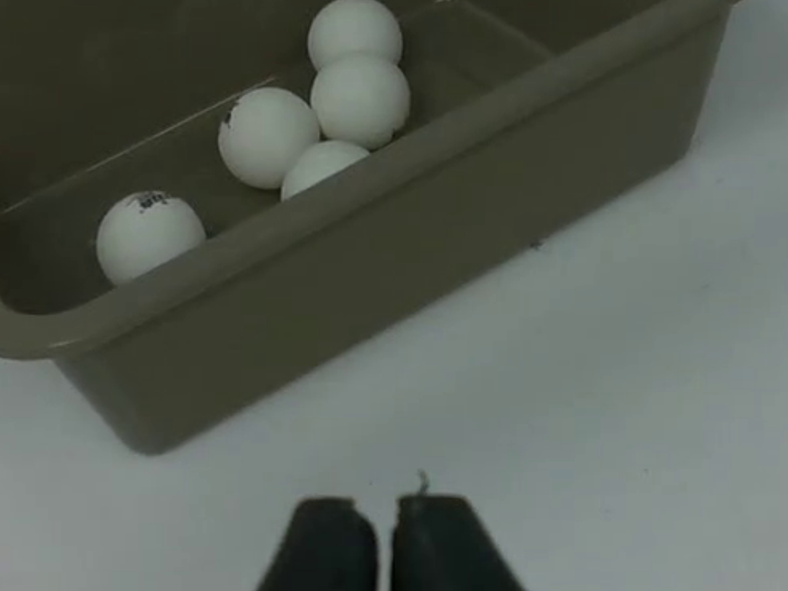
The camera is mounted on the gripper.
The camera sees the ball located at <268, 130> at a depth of 55.3 cm.
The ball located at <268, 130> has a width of 3.2 cm.
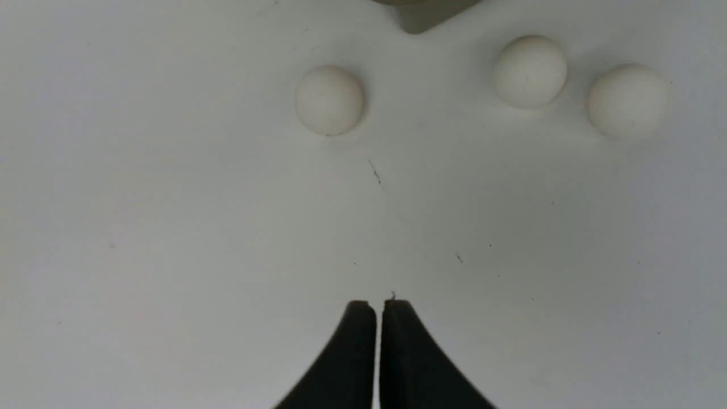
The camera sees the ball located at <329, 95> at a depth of 28.5 cm.
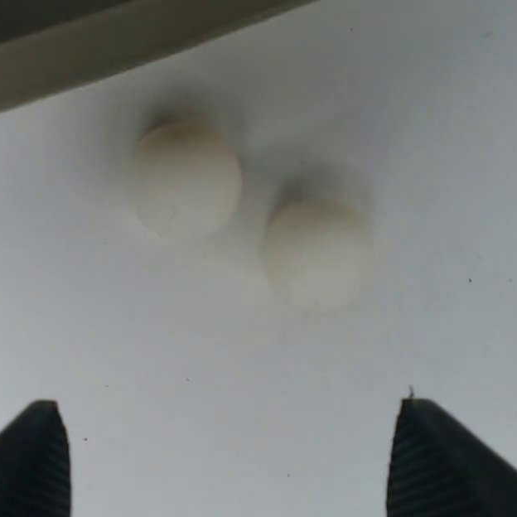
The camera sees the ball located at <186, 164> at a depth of 23.9 cm.
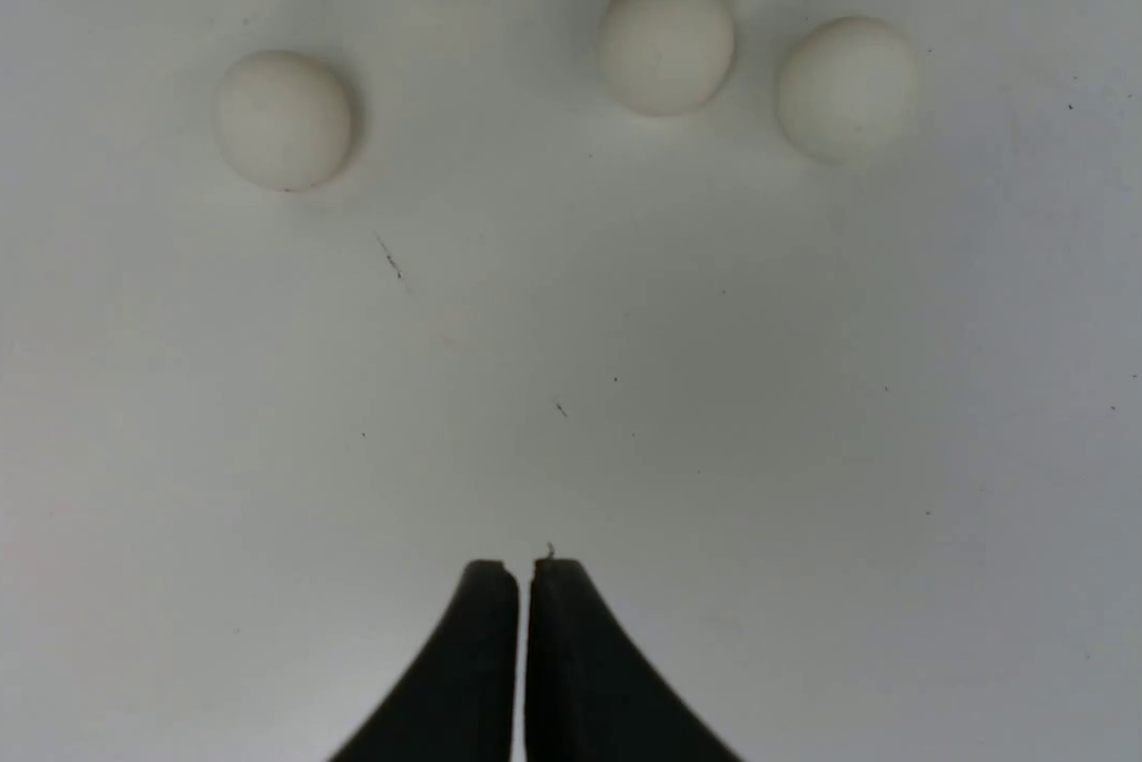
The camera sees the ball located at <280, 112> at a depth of 27.0 cm.
